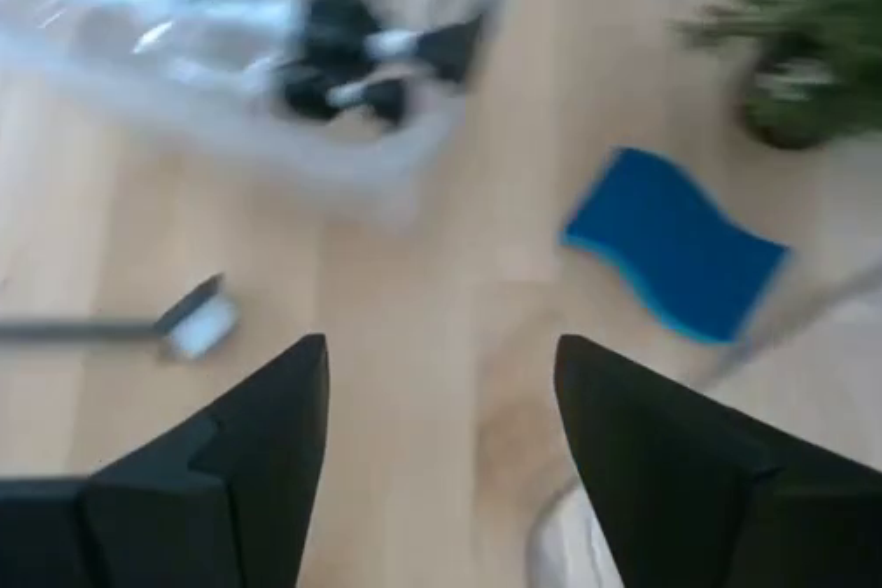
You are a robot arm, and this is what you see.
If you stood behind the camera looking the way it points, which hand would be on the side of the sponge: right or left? right
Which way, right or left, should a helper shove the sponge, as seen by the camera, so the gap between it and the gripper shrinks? left
